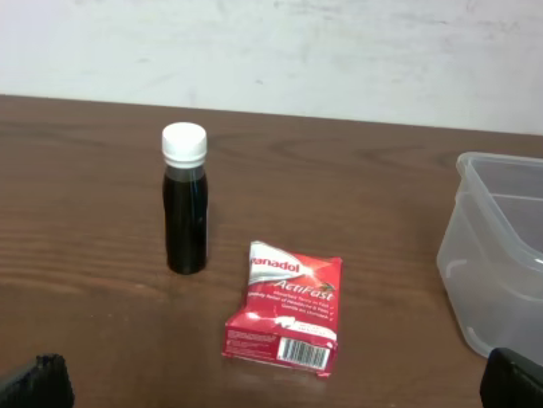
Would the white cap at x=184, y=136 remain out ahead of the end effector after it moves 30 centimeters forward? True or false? False
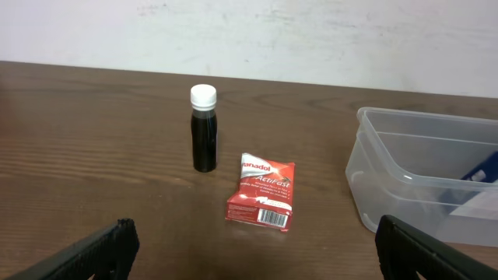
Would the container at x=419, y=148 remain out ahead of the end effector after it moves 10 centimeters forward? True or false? True
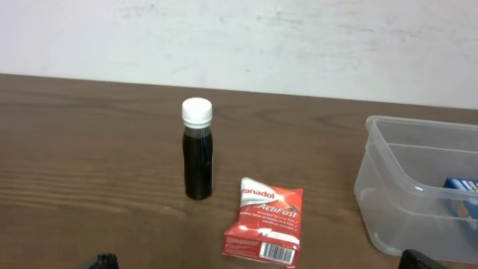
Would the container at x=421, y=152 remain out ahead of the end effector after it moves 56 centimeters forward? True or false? False
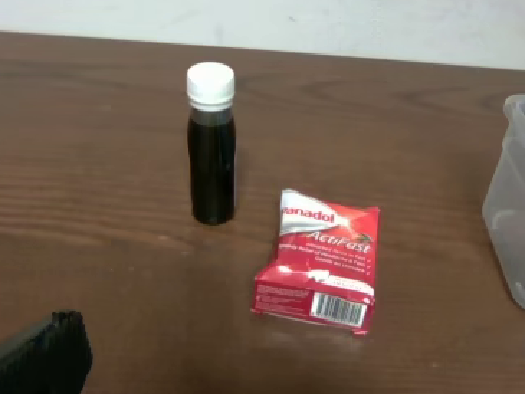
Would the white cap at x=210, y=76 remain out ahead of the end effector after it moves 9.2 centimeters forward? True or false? True
